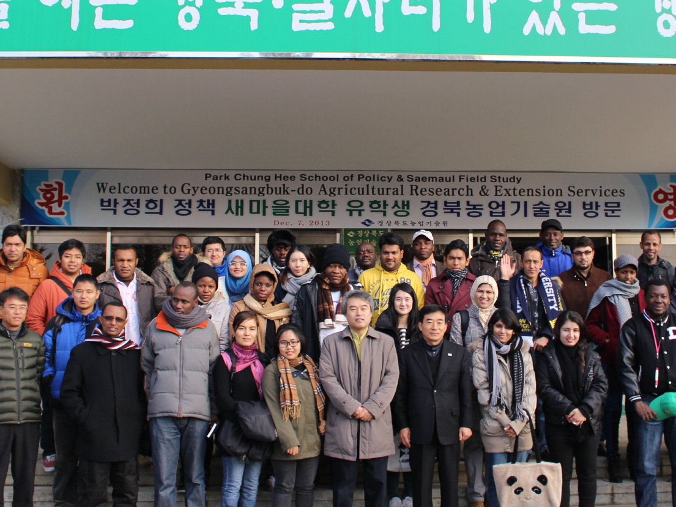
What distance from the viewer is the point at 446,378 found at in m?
4.80

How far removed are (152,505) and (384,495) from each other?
1.72 metres

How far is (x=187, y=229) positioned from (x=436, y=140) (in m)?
2.99

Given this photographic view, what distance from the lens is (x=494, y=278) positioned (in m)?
5.55

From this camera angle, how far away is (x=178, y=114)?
21.3 ft

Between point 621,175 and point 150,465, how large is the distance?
578 centimetres

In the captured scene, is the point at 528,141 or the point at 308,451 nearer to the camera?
the point at 308,451

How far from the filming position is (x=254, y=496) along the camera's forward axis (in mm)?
4950

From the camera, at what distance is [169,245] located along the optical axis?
8398 millimetres

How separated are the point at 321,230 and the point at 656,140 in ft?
11.9

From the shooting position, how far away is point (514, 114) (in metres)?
6.47

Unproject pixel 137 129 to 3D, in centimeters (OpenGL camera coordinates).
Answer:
(-185, 116, -687)

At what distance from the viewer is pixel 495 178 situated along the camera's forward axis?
8.18 m

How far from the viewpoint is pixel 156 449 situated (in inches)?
190

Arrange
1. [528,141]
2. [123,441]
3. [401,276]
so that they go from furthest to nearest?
[528,141], [401,276], [123,441]

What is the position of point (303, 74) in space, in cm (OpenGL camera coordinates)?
(-26, 138, -562)

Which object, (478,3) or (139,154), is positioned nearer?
(478,3)

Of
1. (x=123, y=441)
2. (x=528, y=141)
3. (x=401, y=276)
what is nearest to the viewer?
(x=123, y=441)

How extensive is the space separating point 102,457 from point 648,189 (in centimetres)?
637

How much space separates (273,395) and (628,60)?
3.44m

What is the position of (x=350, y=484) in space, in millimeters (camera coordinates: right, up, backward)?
(83, -1469, -4830)

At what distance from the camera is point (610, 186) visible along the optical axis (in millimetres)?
8177

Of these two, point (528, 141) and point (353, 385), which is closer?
point (353, 385)
